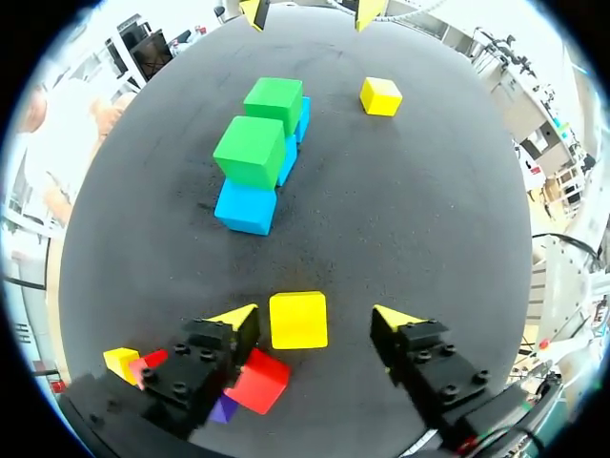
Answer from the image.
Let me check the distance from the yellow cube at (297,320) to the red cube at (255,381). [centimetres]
It's about 4.6 cm.
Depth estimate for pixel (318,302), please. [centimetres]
Approximately 10.1 cm.
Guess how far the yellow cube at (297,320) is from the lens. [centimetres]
About 9.8 cm.
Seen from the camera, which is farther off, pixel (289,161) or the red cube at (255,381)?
Pixel (289,161) lies farther out.
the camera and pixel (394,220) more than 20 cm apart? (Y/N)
N
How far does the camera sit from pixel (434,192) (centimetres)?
Roughly 15.5 cm from the viewpoint.
